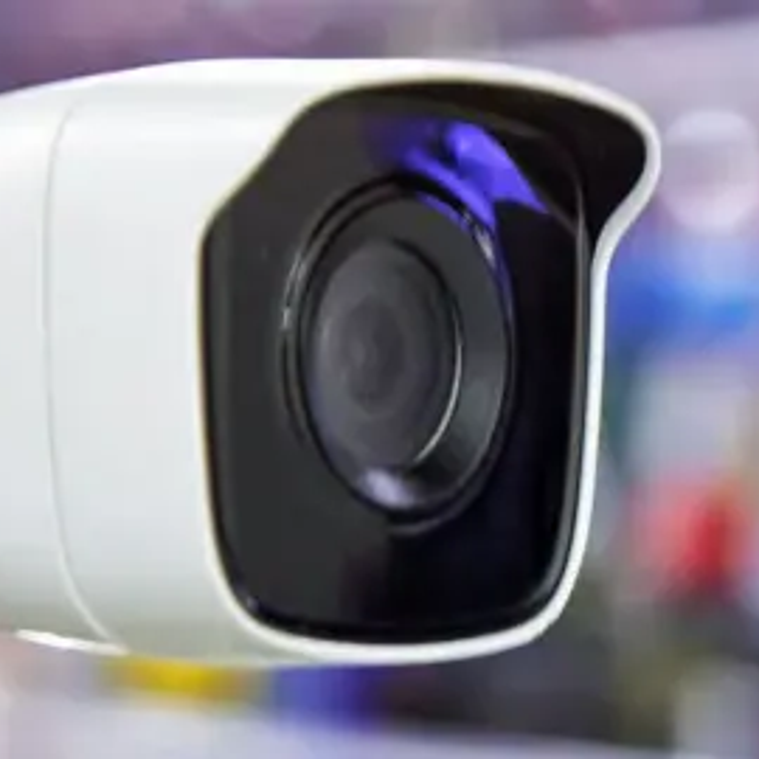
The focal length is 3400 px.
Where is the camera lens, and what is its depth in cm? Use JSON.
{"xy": [403, 347], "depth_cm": 45.7}
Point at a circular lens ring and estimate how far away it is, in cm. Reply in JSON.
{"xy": [476, 333], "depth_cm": 46.6}
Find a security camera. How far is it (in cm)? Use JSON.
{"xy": [215, 355], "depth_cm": 41.5}
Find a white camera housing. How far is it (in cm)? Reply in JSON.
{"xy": [99, 355], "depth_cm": 41.3}
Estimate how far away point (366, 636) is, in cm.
44.0
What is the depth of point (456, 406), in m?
0.463
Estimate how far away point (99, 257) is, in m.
0.414
